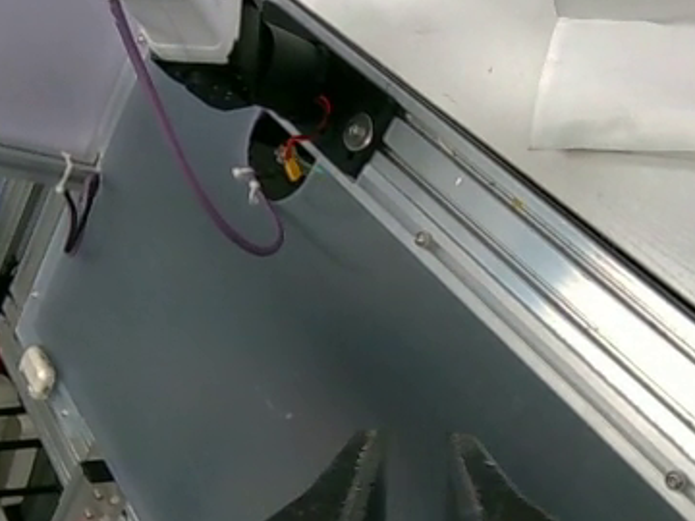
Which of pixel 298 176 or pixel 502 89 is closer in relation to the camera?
pixel 502 89

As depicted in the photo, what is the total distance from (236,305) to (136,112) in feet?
0.919

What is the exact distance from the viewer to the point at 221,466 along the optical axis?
693 mm

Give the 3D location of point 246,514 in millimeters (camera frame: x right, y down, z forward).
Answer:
(-89, 224, 662)

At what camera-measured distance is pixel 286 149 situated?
2.151 feet

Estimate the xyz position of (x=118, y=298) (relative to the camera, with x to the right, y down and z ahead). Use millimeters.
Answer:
(-246, 42, 846)

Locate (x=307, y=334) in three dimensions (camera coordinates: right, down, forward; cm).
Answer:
(-3.2, 6.2, 63.1)

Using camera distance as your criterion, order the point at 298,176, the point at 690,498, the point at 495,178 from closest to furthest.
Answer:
the point at 690,498
the point at 495,178
the point at 298,176

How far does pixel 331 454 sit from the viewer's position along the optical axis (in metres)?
0.597

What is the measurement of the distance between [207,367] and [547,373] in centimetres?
36.0

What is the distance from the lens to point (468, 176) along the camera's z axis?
0.535 metres

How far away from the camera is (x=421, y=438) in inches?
21.07

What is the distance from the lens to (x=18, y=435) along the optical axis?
7.145 ft

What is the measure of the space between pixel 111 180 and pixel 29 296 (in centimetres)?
21.9

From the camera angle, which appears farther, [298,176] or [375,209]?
[298,176]

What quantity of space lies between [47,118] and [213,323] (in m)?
0.322

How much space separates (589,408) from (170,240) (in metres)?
0.479

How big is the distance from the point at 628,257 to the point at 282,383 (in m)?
0.317

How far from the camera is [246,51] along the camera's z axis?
0.551m

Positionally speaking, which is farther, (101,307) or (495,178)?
(101,307)

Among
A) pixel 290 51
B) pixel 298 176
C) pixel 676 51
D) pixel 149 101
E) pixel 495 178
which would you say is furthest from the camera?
pixel 149 101

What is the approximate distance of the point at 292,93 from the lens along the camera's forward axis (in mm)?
612

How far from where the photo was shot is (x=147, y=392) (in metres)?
0.789
